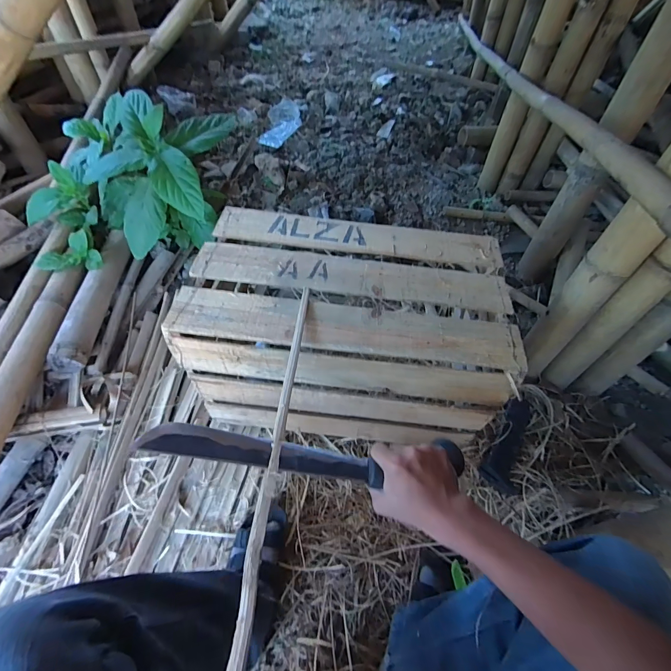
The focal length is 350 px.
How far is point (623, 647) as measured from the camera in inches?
11.31

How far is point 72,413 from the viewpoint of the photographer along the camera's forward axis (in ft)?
2.589

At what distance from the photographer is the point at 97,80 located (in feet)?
4.652

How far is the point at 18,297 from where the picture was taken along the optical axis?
88.5 cm

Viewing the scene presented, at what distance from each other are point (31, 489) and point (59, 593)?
60.1 centimetres

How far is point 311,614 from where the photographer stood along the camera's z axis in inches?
24.92

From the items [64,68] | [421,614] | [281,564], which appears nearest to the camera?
[421,614]

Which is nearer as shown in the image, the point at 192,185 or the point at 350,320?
the point at 350,320

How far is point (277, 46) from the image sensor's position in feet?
7.257

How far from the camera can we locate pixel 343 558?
0.684 meters

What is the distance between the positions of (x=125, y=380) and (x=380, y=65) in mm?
2472

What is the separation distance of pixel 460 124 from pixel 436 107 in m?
0.175

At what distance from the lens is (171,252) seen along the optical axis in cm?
115.1

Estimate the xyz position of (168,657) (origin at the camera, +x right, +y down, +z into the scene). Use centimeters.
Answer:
(-19.2, 37.0, 40.4)

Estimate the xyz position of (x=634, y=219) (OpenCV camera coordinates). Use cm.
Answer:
(50.5, -19.5, 59.3)

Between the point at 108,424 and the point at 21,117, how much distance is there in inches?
47.31

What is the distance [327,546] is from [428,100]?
86.20 inches

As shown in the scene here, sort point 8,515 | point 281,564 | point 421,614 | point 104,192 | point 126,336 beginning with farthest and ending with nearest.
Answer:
point 104,192
point 126,336
point 8,515
point 281,564
point 421,614

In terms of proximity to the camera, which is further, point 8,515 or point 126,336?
point 126,336

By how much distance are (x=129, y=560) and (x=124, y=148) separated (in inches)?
38.72

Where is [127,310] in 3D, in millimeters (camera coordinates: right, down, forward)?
(-576, -70, 973)

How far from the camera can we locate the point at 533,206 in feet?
4.885

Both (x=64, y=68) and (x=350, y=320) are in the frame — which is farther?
(x=64, y=68)
